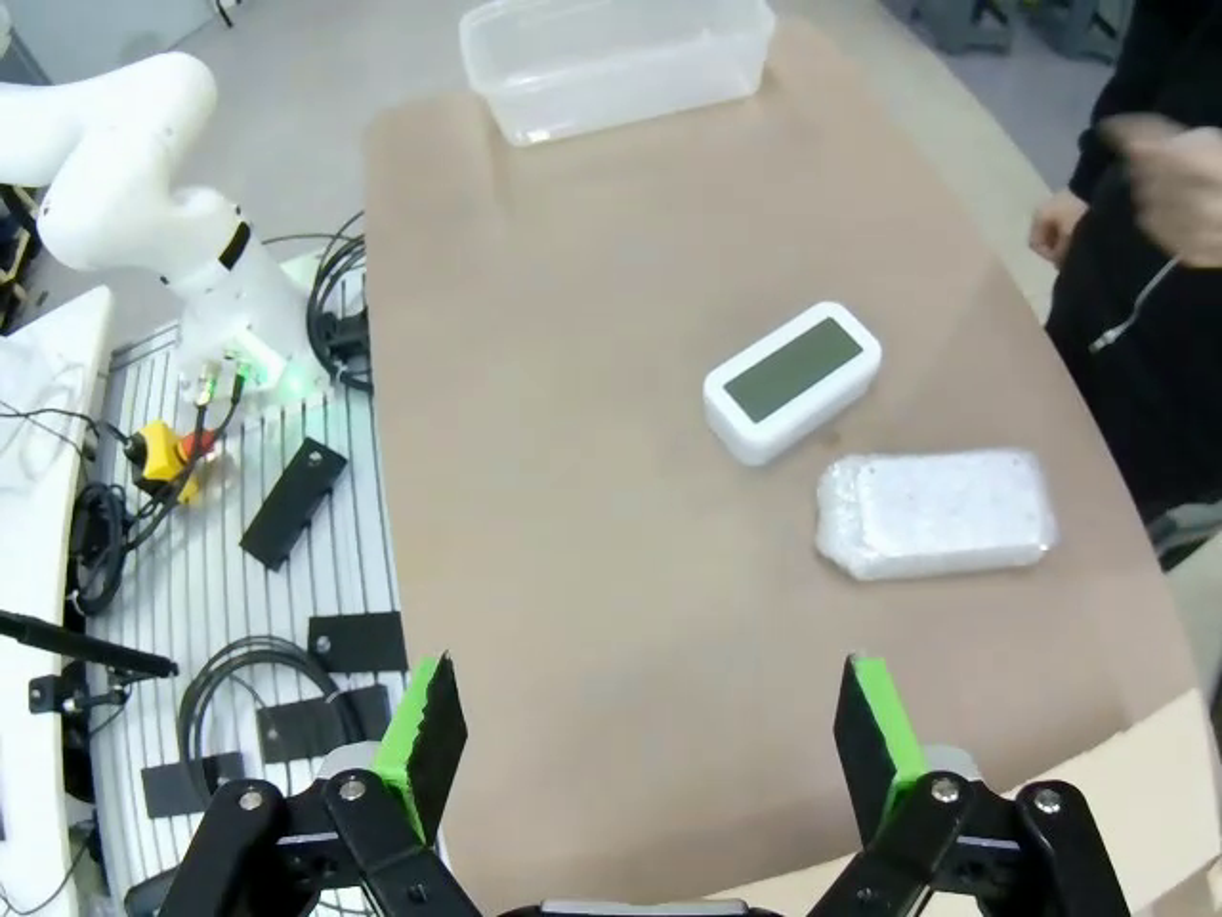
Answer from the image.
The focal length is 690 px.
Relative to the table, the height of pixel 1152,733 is 4.8 inches.
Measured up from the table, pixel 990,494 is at 2.0 inches.
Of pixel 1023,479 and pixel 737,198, pixel 1023,479 is higher.
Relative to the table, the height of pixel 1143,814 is 4.6 inches.
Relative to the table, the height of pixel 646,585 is 0.0 inches.
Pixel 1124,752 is 4.8 inches above the table.
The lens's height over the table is 19.2 inches.
